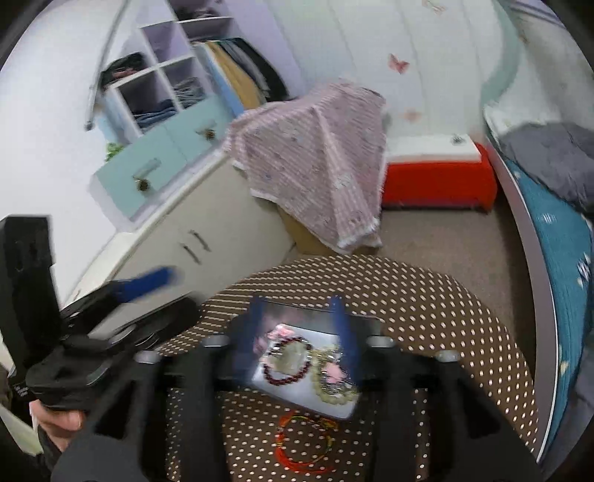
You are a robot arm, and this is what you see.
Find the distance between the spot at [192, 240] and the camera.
84.8 centimetres
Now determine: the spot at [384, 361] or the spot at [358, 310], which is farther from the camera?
the spot at [358, 310]
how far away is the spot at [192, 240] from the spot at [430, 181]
122.7 centimetres
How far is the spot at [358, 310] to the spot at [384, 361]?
20.3 centimetres
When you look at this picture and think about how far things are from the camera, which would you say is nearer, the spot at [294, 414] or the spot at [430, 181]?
the spot at [294, 414]
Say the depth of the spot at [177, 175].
86.6 centimetres
